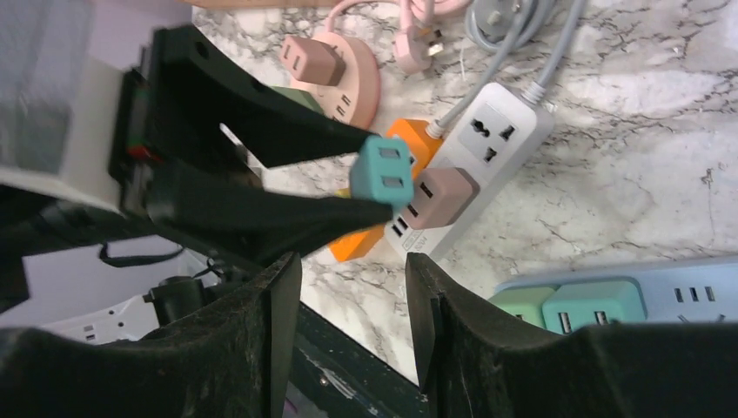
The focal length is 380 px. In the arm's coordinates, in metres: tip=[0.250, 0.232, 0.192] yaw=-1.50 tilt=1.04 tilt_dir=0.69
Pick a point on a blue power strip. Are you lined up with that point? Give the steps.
Blue power strip: at (687, 287)
Spot straight below the gripper: (531, 218)
Gap right in the picture ≈ 0.093 m
Gap up in the picture ≈ -0.028 m
Picture right, in the arm's axes = (cos(yaw), sin(yaw)) = (cos(-1.50), sin(-1.50)) = (0.071, -0.997)
Picture up, in the arm's axes = (-sin(yaw), cos(yaw)) = (0.997, 0.071)
Move = gap right × picture right + gap up × picture up = 0.093 × (0.071, -0.997) + (-0.028) × (0.997, 0.071) = (-0.021, -0.095) m
New position = tip + move = (0.250, 0.232) + (-0.021, -0.095) = (0.229, 0.137) m
Distance to move = √((-0.021)² + (-0.095)²) = 0.097 m
Lined up (within 0.02 m)? 0.097 ≥ 0.02, so no
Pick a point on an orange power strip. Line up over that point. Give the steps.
Orange power strip: at (352, 246)
Spot straight below the gripper: (531, 218)
Gap right in the picture ≈ -0.160 m
Gap up in the picture ≈ -0.036 m
Picture right, in the arm's axes = (cos(yaw), sin(yaw)) = (cos(-1.50), sin(-1.50)) = (0.071, -0.997)
Picture up, in the arm's axes = (-sin(yaw), cos(yaw)) = (0.997, 0.071)
Move = gap right × picture right + gap up × picture up = -0.160 × (0.071, -0.997) + (-0.036) × (0.997, 0.071) = (-0.047, 0.157) m
New position = tip + move = (0.250, 0.232) + (-0.047, 0.157) = (0.203, 0.389) m
Distance to move = √((-0.047)² + 0.157²) = 0.164 m
Lined up already (within 0.02 m)? 0.164 ≥ 0.02, so no
